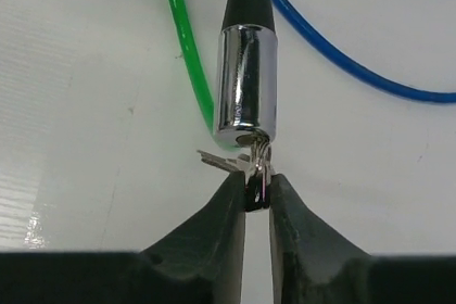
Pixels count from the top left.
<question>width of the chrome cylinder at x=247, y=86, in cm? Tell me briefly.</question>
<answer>About 2.0 centimetres across.</answer>
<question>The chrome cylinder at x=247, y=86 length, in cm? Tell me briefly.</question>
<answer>close to 4.2 centimetres</answer>
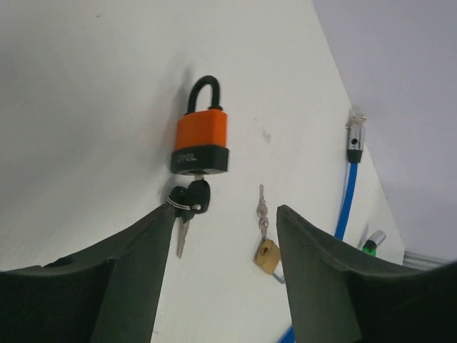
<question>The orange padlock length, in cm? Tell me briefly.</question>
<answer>close to 7.1 centimetres</answer>
